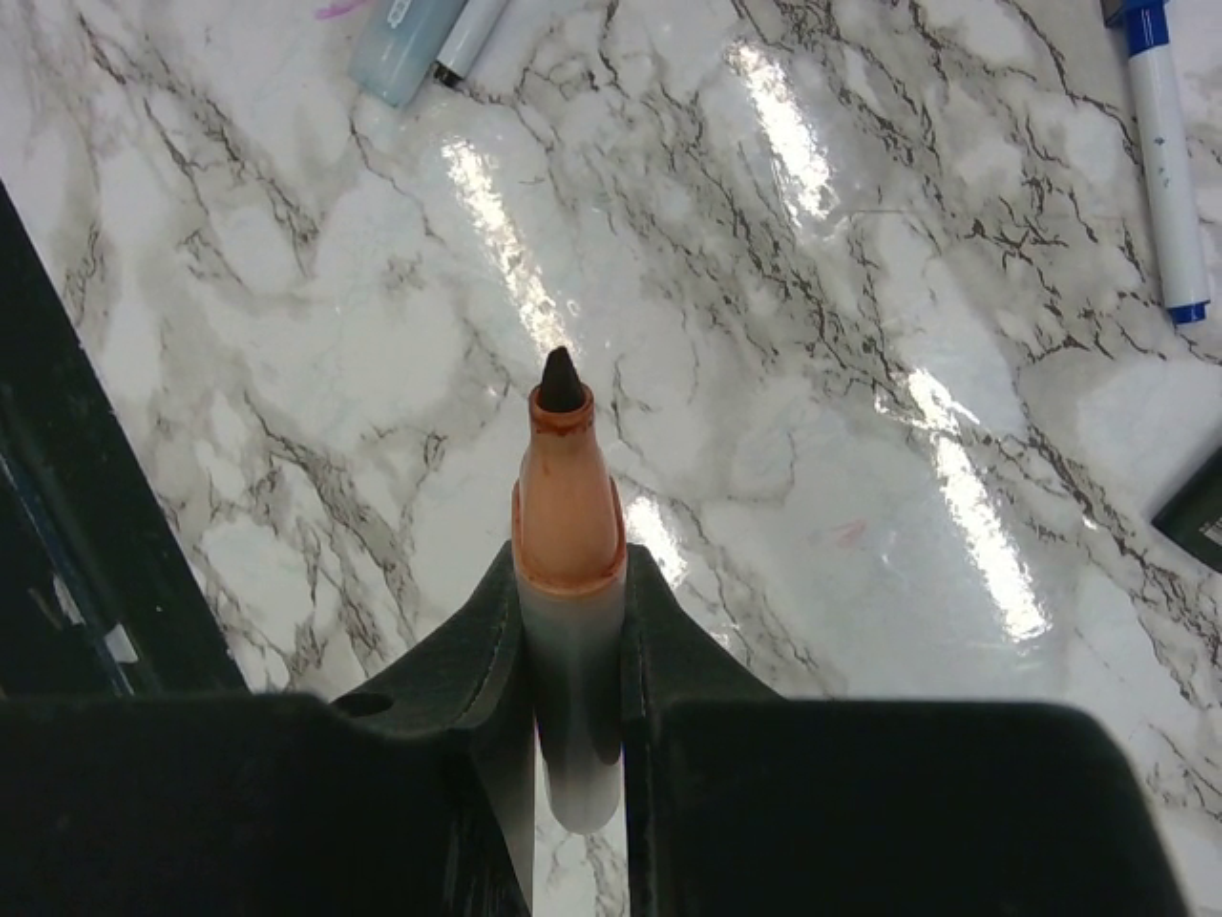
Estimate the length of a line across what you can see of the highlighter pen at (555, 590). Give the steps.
Actual size: about 1.4 cm
Opposite edges: (518, 590), (623, 590)
Size in pixels = 623 - 518 = 105 px
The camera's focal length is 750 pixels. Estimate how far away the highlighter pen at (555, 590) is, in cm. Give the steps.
Depth = focal length * actual size / size in pixels = 750 * 1.4 / 105 = 10.0 cm
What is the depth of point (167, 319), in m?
0.286
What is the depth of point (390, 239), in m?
0.258
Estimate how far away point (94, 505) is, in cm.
30.9
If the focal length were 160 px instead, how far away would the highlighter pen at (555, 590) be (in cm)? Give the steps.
Depth = focal length * actual size / size in pixels = 160 * 1.4 / 105 = 2.1 cm
